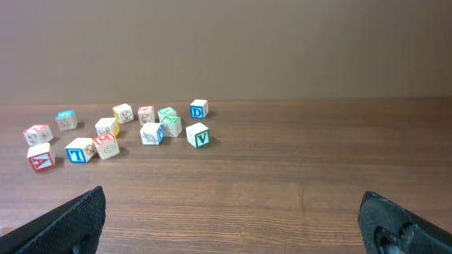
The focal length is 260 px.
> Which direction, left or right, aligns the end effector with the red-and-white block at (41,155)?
left
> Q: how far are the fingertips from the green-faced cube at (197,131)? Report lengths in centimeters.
36.1
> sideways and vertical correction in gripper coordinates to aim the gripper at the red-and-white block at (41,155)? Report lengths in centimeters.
left by 30.6; down by 17.1
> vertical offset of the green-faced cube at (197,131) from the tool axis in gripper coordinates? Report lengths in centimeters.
down by 15.5
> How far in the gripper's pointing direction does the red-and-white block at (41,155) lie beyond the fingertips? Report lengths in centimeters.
27.2
